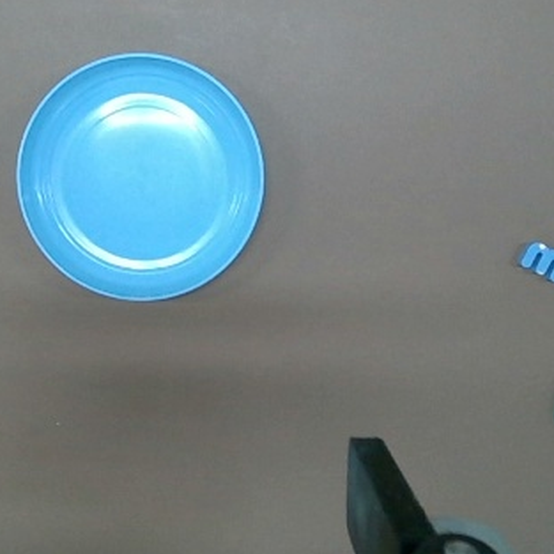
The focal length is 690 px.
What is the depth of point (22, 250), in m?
0.581
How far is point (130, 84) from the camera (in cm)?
55.9
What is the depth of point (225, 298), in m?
0.580
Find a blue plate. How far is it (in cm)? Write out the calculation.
Location: (138, 177)
Edge pixels: (16, 176), (264, 176)
Apparent size = 264 - 16 = 248 px
Actual size ~ 19.9 cm
Depth = focal length * actual size / apparent size = 690 * 19.9 / 248 = 55.4 cm
